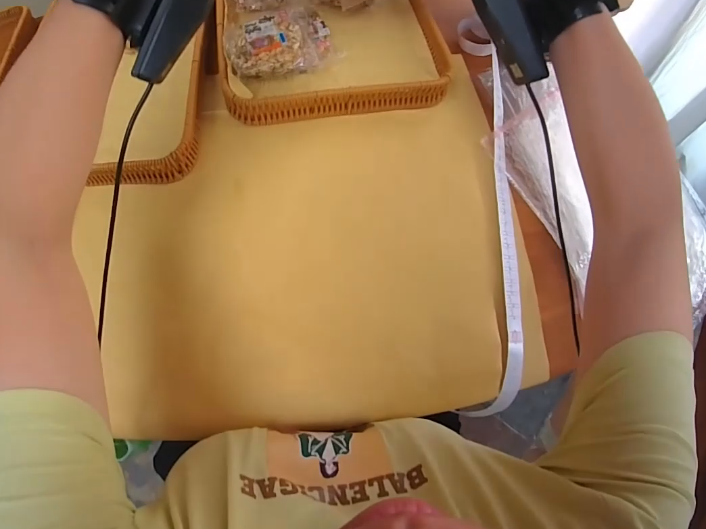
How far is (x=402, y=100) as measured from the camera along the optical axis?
1.323 ft

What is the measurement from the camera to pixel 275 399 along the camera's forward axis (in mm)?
342

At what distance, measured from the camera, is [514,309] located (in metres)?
0.38

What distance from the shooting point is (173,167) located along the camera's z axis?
0.35 meters

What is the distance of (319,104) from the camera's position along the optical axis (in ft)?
1.28

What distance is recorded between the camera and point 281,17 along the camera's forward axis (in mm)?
374

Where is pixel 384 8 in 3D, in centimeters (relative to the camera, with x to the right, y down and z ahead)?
(5.3, -31.7, 45.0)

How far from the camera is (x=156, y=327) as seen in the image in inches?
13.52

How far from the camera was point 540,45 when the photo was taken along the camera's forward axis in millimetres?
228

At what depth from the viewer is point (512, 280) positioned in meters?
0.39

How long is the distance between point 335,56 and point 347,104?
0.08 m

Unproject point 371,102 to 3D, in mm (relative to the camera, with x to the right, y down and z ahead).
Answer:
(23, -164, 401)

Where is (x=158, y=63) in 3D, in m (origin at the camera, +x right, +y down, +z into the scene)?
(-0.114, -0.120, 0.207)
